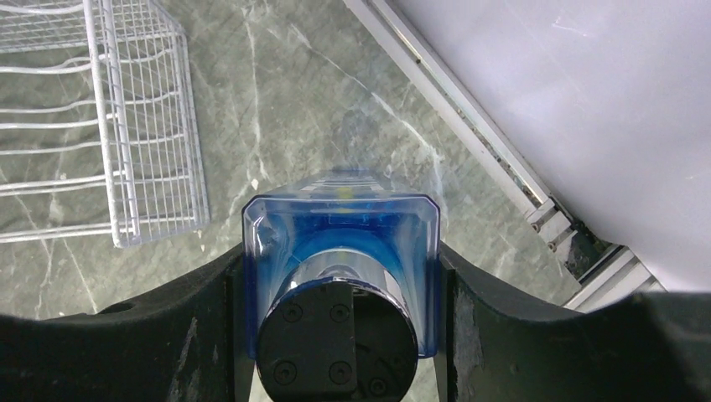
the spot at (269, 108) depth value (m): 0.377
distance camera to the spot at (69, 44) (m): 0.361
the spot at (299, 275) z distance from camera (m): 0.098
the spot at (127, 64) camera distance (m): 0.364
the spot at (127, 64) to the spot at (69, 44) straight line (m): 0.060
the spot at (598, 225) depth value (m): 0.409
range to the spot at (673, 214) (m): 0.298
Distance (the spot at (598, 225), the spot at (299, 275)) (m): 0.422
